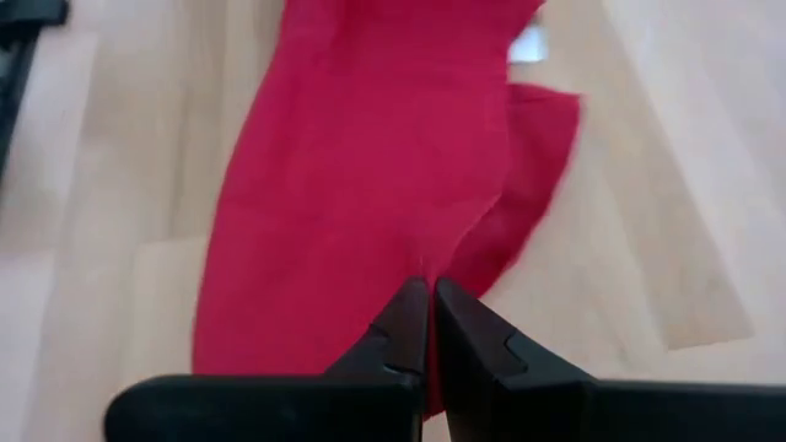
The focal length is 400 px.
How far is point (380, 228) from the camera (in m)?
0.209
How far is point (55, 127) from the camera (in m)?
0.257
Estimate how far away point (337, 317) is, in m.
0.195
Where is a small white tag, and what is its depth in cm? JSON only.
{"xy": [528, 50], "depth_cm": 27.0}
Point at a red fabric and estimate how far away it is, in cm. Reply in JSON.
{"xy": [397, 166], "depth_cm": 22.3}
